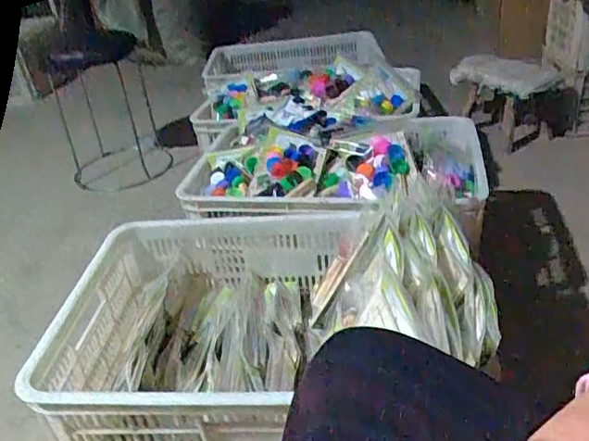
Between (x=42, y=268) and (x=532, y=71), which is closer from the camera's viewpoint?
(x=42, y=268)

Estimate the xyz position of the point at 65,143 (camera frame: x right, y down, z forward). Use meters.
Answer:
(-0.701, -0.237, 1.679)

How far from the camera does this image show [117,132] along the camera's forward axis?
178.0 centimetres

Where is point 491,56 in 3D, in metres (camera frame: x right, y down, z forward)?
(0.649, -0.542, 1.810)

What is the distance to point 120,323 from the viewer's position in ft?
3.119

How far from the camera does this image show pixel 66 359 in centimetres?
78.3

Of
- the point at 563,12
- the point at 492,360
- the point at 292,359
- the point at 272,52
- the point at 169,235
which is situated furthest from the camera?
the point at 272,52

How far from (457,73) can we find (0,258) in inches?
54.93

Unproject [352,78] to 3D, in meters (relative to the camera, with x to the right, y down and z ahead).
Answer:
(0.144, -0.353, 1.362)

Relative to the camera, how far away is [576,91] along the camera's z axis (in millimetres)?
1619

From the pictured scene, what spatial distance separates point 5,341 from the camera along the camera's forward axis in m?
1.251

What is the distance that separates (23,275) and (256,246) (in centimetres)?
73.6

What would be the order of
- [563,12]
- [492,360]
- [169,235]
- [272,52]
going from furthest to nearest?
[272,52], [563,12], [169,235], [492,360]

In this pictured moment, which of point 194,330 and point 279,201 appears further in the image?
point 279,201

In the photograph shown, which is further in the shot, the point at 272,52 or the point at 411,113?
the point at 272,52

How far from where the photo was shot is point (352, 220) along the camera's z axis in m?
0.930

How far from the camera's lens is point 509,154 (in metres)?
1.781

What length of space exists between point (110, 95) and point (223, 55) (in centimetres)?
44.2

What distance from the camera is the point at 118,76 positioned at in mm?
1738

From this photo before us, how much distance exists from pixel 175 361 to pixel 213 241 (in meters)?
0.251

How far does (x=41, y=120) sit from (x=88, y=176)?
0.211m

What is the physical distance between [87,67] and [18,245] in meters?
0.623

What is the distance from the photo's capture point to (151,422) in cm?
69.0
